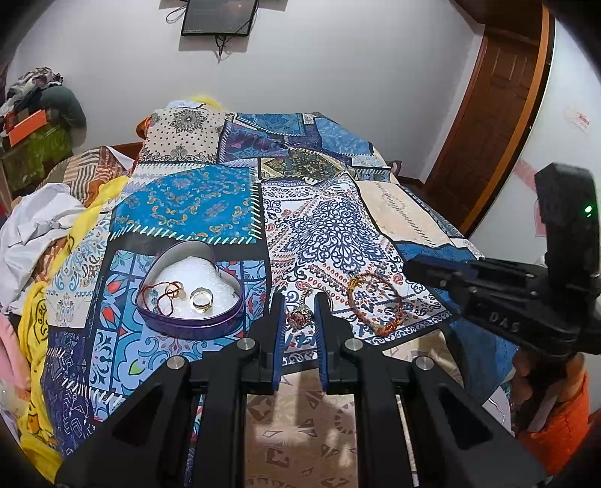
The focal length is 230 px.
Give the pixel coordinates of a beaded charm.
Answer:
[299, 316]

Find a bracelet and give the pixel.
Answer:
[373,306]

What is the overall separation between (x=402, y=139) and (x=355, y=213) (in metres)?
1.89

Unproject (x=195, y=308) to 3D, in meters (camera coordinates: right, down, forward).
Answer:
(-0.093, 0.059, 0.183)

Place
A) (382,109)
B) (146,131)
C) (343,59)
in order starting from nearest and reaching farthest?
1. (146,131)
2. (343,59)
3. (382,109)

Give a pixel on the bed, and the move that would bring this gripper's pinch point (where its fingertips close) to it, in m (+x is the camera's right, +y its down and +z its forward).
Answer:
(338, 233), offset (0.043, -0.045, 0.138)

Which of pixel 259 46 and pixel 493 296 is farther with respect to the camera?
pixel 259 46

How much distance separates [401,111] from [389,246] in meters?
1.82

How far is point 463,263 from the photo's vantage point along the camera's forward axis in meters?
0.15

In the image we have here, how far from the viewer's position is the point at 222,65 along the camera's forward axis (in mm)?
1031

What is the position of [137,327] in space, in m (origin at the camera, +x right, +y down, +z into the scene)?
(-0.160, 0.083, 0.172)

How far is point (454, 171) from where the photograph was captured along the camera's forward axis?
1691 mm

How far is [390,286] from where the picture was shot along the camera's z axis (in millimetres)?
229

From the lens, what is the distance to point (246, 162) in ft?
1.63

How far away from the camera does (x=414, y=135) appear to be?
5.777 ft

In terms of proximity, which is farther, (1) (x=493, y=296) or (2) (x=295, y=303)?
(2) (x=295, y=303)

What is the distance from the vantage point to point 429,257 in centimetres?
16.6

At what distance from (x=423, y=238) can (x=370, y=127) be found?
1610mm

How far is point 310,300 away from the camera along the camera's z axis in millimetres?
202

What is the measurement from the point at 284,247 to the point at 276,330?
0.649ft
